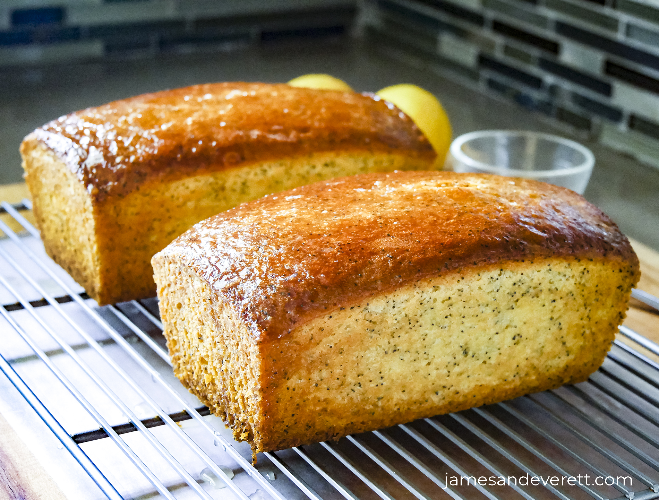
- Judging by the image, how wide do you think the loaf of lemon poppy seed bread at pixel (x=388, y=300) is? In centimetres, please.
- 11 centimeters
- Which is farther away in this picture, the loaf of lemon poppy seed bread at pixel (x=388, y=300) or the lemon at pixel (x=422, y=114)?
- The lemon
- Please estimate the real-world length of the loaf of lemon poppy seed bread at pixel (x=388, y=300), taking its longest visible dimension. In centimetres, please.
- 22 centimeters
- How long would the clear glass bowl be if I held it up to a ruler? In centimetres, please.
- 9 centimeters
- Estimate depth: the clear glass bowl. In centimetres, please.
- 82 centimeters
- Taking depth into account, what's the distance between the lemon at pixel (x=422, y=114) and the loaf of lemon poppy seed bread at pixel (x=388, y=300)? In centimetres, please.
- 26 centimeters
